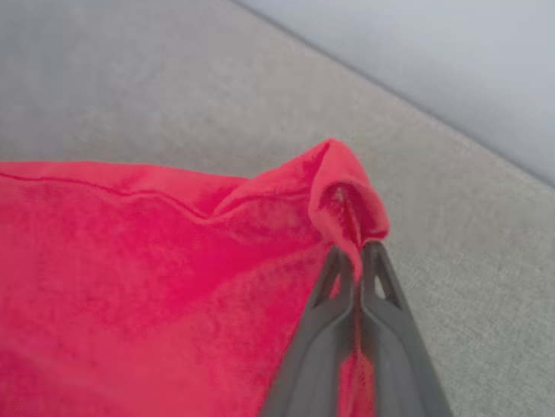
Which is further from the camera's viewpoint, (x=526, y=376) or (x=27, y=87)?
(x=27, y=87)

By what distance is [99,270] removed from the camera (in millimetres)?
208

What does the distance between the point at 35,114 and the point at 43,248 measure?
0.093 m

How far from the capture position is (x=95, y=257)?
20.9 cm

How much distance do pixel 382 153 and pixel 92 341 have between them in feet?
0.609

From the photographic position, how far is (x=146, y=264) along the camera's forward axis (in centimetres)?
20.5

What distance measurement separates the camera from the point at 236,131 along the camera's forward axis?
0.792 ft

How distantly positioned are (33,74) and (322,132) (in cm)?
18.9

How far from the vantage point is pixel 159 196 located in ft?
0.659

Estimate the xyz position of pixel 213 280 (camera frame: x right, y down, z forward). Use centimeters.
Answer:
(-2.9, 3.4, 19.0)

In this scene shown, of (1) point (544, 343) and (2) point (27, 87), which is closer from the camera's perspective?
(1) point (544, 343)

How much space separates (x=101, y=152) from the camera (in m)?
0.240

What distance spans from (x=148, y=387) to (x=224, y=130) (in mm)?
142

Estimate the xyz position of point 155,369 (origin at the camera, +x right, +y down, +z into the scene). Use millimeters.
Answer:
(-55, 75, 192)

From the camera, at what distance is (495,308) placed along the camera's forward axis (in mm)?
198

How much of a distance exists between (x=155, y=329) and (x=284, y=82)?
0.168 metres

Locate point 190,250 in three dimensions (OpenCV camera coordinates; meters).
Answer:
(-0.042, 0.020, 0.198)

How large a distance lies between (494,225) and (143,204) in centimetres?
20.2

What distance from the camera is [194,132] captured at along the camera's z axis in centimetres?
24.1

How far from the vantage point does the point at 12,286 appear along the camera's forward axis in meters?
0.210
